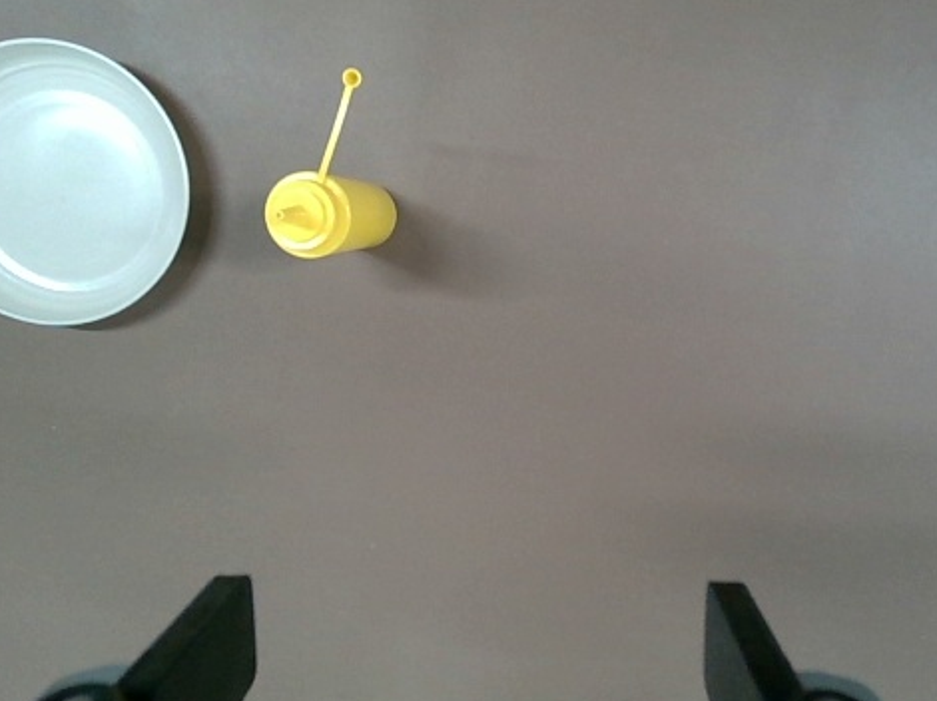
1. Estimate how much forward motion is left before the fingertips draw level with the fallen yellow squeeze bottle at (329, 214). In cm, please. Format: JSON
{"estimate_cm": 26.3}
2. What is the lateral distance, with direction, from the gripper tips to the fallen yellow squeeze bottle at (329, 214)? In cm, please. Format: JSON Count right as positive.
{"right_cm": -9.8}
